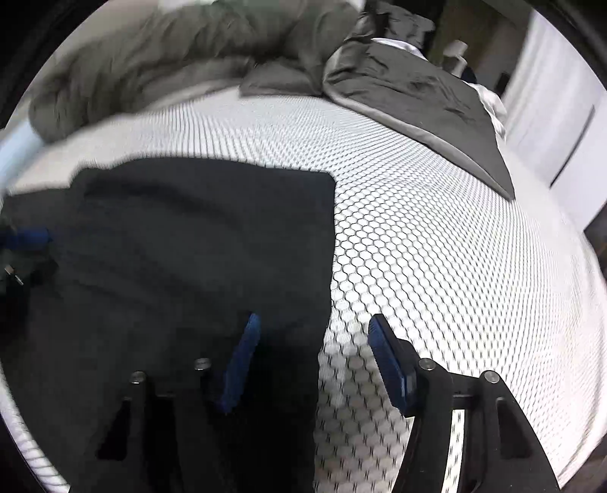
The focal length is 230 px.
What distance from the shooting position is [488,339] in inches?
5.27

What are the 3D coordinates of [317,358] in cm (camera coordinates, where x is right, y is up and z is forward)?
(0.4, -5.5, 12.0)

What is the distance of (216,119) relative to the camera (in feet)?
1.02

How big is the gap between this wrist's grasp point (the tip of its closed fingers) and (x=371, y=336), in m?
0.04

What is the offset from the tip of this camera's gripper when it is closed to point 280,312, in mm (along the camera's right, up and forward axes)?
(-19, 4, 5)

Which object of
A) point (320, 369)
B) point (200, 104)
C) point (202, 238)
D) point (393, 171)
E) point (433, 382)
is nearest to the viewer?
point (433, 382)

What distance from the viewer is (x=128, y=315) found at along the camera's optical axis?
0.12 metres

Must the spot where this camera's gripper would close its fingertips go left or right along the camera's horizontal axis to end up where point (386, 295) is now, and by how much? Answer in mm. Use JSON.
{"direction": "right", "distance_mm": 50}

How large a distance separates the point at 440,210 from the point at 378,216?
0.08 m

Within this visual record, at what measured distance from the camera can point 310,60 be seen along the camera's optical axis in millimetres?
380

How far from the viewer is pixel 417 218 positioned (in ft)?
0.66

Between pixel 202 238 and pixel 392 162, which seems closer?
pixel 202 238

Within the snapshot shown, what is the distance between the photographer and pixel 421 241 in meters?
0.18

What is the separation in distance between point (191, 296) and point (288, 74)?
0.49 meters

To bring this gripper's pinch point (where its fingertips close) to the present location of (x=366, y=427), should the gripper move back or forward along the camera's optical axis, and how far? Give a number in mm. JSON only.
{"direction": "back", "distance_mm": 31}

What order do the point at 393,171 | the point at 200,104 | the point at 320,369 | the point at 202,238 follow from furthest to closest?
the point at 200,104 → the point at 393,171 → the point at 202,238 → the point at 320,369

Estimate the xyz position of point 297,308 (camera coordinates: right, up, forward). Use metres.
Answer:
(-0.008, -0.030, 0.136)

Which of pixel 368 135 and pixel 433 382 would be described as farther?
pixel 368 135

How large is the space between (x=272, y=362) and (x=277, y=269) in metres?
0.06

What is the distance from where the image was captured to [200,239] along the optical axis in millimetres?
160

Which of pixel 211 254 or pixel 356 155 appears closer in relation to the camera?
pixel 211 254

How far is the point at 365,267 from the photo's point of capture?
0.526ft

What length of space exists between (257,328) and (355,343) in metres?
0.06

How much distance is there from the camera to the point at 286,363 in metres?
0.12

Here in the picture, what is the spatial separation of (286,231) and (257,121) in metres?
0.24

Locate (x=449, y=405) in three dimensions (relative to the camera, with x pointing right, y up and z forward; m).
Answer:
(0.042, -0.044, 0.050)

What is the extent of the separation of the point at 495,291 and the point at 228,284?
0.23 meters
